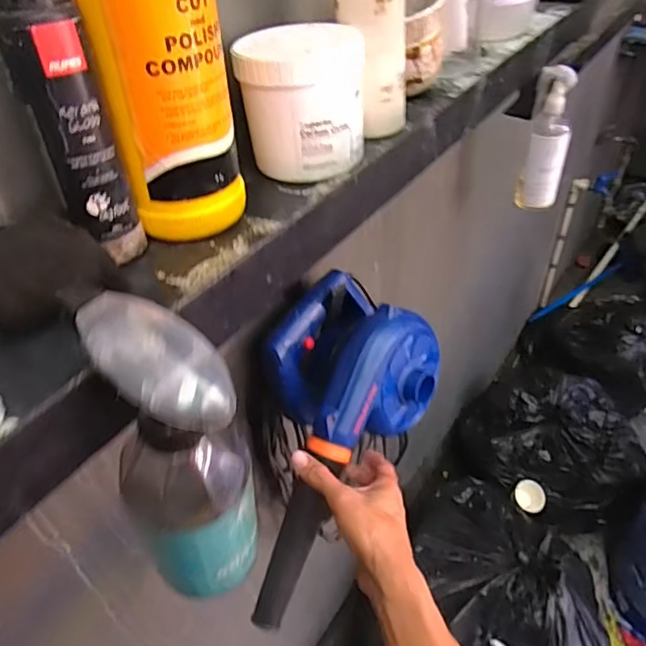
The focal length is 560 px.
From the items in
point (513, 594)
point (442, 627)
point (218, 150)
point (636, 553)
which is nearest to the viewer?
point (218, 150)

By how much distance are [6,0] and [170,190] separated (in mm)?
129

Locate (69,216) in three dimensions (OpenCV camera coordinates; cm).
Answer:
(-15.5, -6.5, 33.8)

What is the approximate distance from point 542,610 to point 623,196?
6.566 feet

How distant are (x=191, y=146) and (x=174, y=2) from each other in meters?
0.08

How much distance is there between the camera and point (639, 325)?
5.427 ft

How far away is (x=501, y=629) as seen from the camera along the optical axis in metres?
1.19

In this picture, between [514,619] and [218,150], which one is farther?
[514,619]

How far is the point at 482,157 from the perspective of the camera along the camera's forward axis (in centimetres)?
98.4

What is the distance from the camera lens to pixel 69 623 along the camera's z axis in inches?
21.69

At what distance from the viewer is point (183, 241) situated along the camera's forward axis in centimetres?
39.5

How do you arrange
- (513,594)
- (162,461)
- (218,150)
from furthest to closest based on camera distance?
(513,594), (218,150), (162,461)

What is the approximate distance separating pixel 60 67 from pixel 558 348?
1.84 metres

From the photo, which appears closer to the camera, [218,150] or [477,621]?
[218,150]

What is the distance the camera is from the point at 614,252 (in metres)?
2.28

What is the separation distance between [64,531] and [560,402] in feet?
4.28

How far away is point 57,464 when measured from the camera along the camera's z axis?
0.846ft

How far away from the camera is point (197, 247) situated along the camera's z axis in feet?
1.28

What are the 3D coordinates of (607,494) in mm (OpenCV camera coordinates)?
(728, 439, 1420)

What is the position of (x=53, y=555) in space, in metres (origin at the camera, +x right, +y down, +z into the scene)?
(-0.243, 0.209, 0.501)

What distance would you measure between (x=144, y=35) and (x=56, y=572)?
1.514 ft

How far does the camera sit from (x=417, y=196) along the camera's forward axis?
0.81 m

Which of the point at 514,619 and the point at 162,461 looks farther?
the point at 514,619
